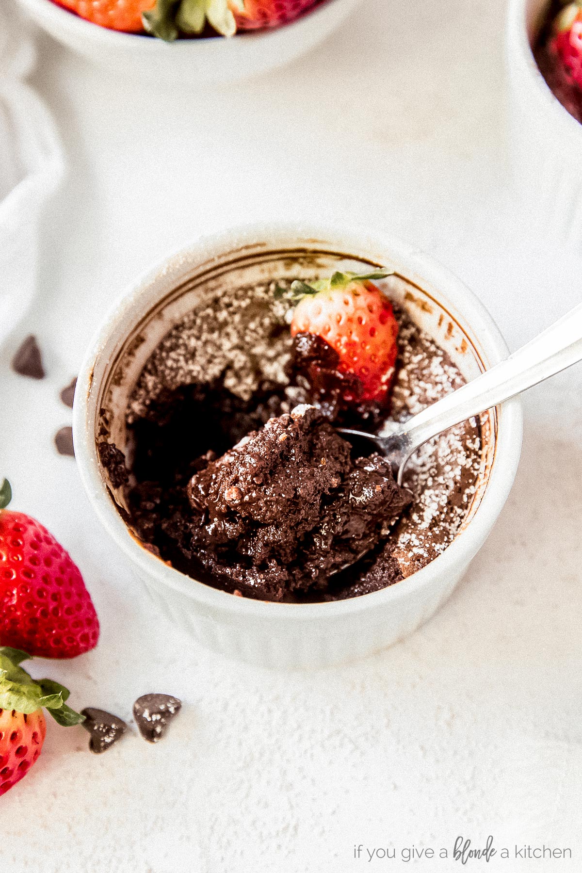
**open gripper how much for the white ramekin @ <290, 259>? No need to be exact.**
9cm

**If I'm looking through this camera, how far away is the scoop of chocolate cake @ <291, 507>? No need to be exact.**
29cm

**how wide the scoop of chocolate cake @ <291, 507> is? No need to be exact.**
4cm

